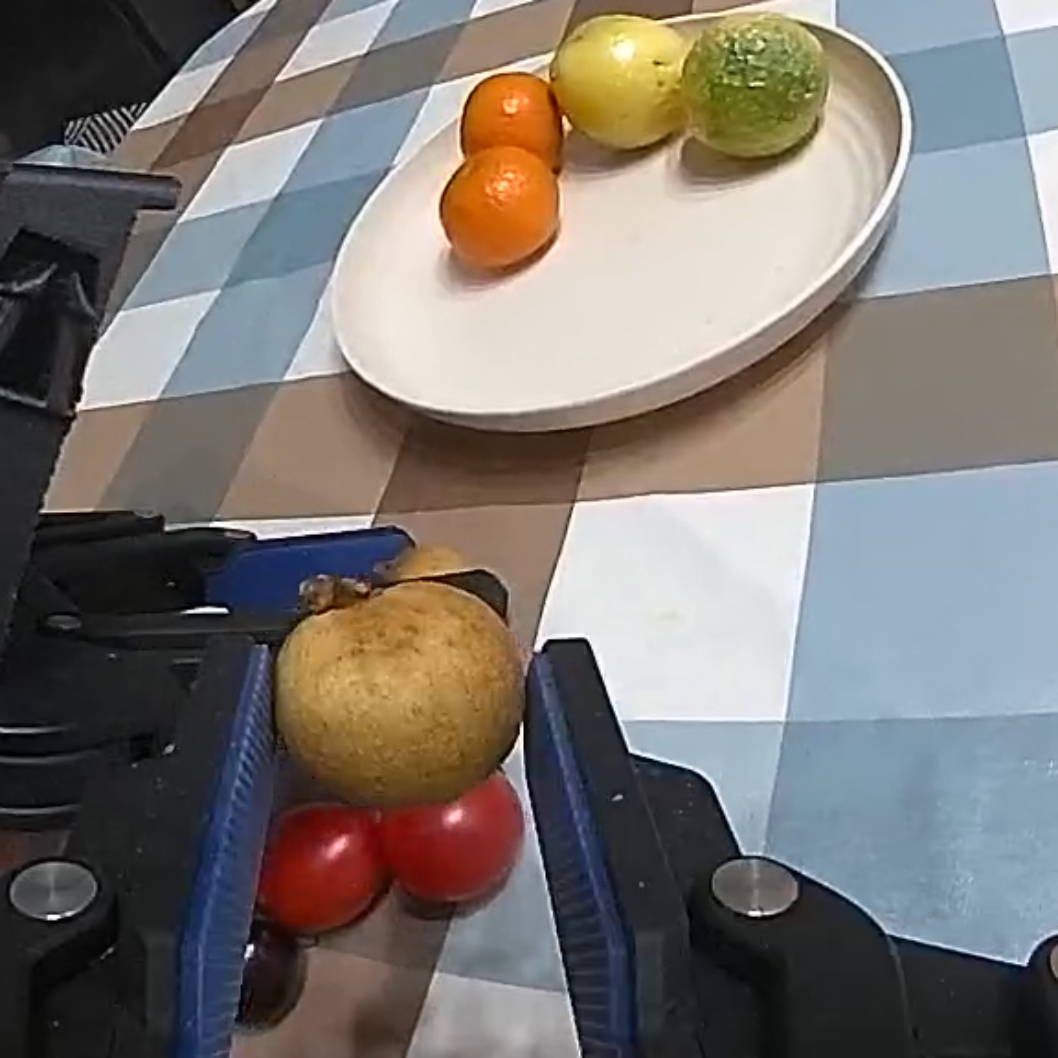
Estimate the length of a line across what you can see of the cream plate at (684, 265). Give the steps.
Actual size: about 19.6 cm
Edges: (336, 337), (904, 165)
Apparent size = sqrt((904 - 336)^2 + (337 - 165)^2) = 593 px
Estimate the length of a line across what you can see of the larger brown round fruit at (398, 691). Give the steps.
Actual size: about 2.6 cm
Edges: (398, 585), (398, 807)
Apparent size = 807 - 585 = 222 px
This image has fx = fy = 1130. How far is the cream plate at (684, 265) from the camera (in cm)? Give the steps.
Depth = focal length * actual size / apparent size = 1130 * 19.6 / 593 = 37.3 cm
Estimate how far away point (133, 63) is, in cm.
238.6
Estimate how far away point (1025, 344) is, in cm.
26.9
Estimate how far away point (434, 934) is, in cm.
23.6
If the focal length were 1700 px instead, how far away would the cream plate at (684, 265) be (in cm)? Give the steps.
Depth = focal length * actual size / apparent size = 1700 * 19.6 / 593 = 56.2 cm
